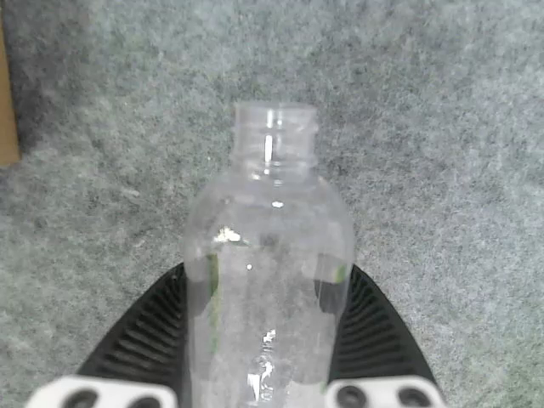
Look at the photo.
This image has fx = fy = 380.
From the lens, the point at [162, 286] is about 4.3 in away.
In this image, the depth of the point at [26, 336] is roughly 6.1 in.
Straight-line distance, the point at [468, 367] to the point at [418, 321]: 1.6 in.
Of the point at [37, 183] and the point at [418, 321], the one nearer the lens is the point at [37, 183].
